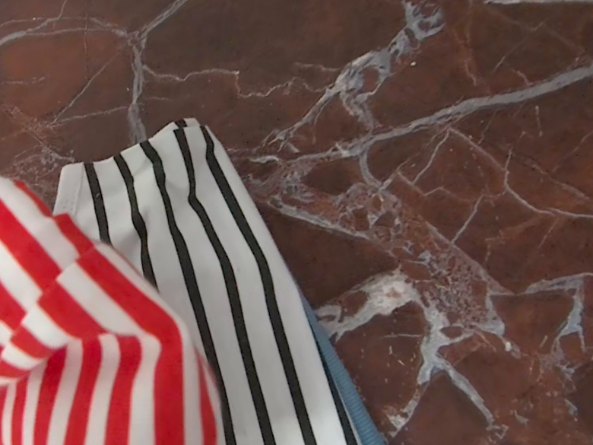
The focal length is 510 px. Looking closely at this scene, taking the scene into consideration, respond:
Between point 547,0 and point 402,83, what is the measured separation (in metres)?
0.080

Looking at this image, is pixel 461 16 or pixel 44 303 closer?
pixel 44 303

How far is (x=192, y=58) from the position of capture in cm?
30.1

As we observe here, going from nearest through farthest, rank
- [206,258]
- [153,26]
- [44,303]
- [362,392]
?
[44,303], [206,258], [362,392], [153,26]

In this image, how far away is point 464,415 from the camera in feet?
0.933

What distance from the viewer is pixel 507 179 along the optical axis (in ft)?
0.985

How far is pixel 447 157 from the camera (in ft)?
0.985

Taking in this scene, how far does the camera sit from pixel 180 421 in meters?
0.093

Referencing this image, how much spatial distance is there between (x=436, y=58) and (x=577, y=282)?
121 millimetres

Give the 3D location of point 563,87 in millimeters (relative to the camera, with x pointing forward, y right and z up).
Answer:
(308, 125, 64)

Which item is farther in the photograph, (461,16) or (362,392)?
(461,16)

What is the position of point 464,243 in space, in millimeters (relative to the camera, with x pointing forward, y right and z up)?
(295, 78, -9)

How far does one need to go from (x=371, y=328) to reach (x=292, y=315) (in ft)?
0.156

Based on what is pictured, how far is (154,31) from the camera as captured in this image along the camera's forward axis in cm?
30.2

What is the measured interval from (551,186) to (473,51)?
74 mm

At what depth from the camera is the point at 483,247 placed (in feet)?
0.969

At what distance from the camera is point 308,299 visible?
11.29 inches

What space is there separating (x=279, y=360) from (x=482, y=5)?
206 mm

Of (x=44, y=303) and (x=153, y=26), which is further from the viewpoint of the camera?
(x=153, y=26)

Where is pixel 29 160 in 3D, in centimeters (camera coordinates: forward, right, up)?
(28.7, -16.4, 3.6)

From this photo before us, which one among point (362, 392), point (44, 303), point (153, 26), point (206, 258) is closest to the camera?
point (44, 303)

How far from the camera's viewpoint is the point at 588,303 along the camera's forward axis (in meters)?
0.295

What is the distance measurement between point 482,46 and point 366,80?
5.9 centimetres
